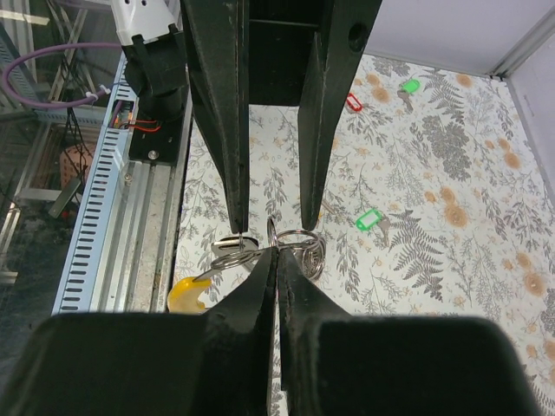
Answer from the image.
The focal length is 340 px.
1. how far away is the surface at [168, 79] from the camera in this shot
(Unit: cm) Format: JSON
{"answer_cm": 43.7}
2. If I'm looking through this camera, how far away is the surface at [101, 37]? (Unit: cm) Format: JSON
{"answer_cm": 61.6}
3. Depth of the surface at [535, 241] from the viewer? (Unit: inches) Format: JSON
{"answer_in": 24.3}
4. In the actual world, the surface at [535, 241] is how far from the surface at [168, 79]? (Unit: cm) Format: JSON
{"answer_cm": 67.7}
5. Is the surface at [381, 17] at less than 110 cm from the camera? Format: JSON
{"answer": true}
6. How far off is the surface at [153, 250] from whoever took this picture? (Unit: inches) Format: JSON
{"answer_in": 18.1}
